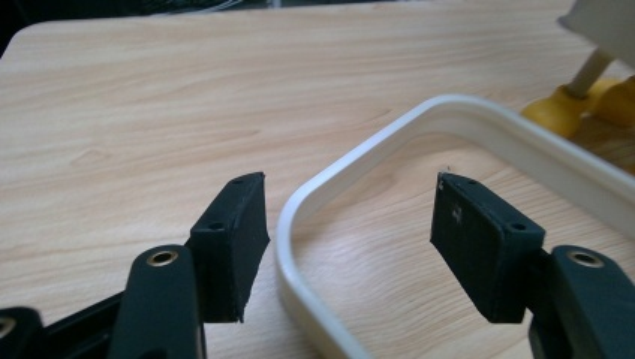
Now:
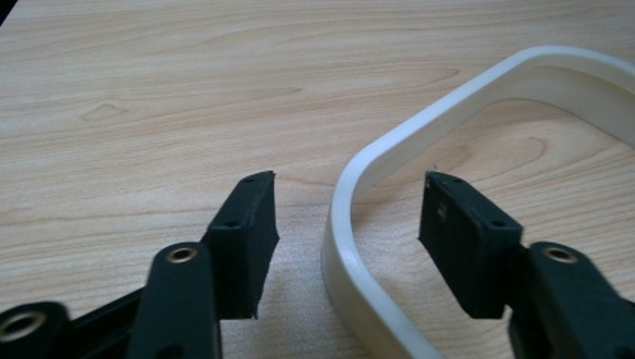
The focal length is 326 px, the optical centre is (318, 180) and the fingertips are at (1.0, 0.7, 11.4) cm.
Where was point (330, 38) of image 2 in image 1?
[284, 83]
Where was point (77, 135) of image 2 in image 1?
[68, 179]
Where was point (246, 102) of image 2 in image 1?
[213, 144]
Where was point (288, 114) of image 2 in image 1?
[248, 153]
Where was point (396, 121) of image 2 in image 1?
[336, 156]
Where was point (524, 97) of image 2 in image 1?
[440, 131]
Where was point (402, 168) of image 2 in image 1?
[341, 194]
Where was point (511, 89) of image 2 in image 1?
[428, 125]
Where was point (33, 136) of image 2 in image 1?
[30, 182]
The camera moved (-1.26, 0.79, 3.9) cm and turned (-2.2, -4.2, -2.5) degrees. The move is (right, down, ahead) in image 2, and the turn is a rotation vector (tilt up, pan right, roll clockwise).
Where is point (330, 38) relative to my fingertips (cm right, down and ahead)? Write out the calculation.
Match in image 1: (284, 83)
Lens distortion: small
Without the rotation = (284, 83) rotated by (2.2, 4.2, 2.5) degrees = (312, 69)
Parallax in y = 69 - 38 = 31 px
Pixels from centre = 69 - 180 = -111 px
Depth = (focal length * move down - pixels from centre * move ahead) / parallax = (326 * 0.79 - (-111) * 3.9) / 31 = (257.54 - (-432.9)) / 31 = 690.44 / 31 = 22.3 cm
Right of the camera = (x - centre x) * depth / focal length = (330 - 318) * 22.3 / 326 = 0.8 cm
Down from the camera = (y - centre y) * depth / focal length = (38 - 180) * 22.3 / 326 = -9.7 cm
Offset = (right, down, depth) - fingertips = (0.8, -9.7, 22.3) - (1.0, 0.7, 11.4) = (-0.2, -10.4, 10.9) cm
Between the fingers? no
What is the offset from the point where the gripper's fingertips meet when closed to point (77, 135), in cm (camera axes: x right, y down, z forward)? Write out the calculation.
Match in image 1: (68, 179)
Lens distortion: small
Without the rotation = (68, 179) rotated by (2.2, 4.2, 2.5) degrees = (104, 157)
Parallax in x = 104 - 77 = 27 px
Pixels from centre = 104 - 318 = -214 px
Depth = (focal length * move right - pixels from centre * move ahead) / parallax = (326 * (-1.26) - (-214) * 3.9) / 27 = (-410.76 - (-834.6)) / 27 = 423.84 / 27 = 15.7 cm
Right of the camera = (x - centre x) * depth / focal length = (77 - 318) * 15.7 / 326 = -11.6 cm
Down from the camera = (y - centre y) * depth / focal length = (135 - 180) * 15.7 / 326 = -2.2 cm
Offset = (right, down, depth) - fingertips = (-11.6, -2.2, 15.7) - (1.0, 0.7, 11.4) = (-12.6, -2.9, 4.3) cm
Between the fingers? no
